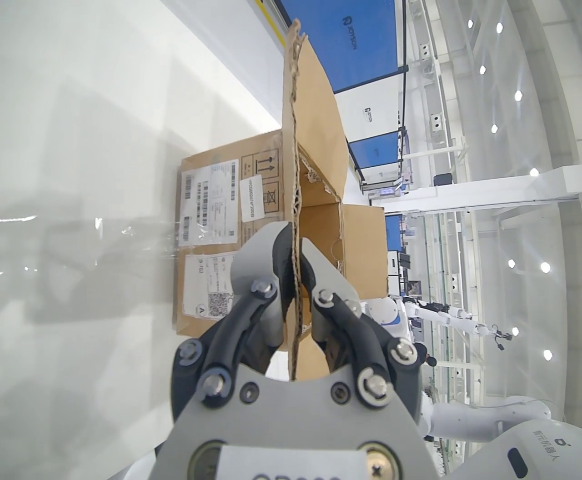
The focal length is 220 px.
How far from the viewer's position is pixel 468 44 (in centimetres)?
454.4

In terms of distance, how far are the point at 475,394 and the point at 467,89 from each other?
729.6 centimetres

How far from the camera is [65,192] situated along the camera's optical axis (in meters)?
0.189

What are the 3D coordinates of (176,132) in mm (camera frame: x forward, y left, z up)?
(300, 171, 152)

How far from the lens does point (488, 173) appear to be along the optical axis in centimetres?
468.7

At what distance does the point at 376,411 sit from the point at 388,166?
5.286 meters

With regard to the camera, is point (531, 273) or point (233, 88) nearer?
point (233, 88)

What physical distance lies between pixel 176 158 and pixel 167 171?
0.082 feet

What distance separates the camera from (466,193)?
4.400 m

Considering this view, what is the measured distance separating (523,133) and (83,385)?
255.93 inches

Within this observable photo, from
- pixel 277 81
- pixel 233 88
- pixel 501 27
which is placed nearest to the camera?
pixel 233 88

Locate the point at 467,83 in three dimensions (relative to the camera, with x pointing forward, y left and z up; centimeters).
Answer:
(481.1, -404.8, 372.5)

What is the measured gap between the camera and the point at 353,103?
301.8 centimetres

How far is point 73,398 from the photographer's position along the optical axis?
181 mm

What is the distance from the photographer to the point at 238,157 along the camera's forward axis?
0.253 metres

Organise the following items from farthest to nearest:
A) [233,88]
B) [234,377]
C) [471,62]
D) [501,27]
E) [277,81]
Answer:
1. [471,62]
2. [501,27]
3. [277,81]
4. [233,88]
5. [234,377]

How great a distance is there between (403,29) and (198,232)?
9.476 feet

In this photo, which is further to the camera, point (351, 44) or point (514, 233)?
point (514, 233)

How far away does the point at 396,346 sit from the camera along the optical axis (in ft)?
0.235

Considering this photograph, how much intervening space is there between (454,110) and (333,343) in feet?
22.558

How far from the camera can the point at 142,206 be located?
256 mm

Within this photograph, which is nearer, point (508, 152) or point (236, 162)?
point (236, 162)

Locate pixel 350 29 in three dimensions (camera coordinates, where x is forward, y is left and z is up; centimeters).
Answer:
(199.7, -51.9, 205.3)
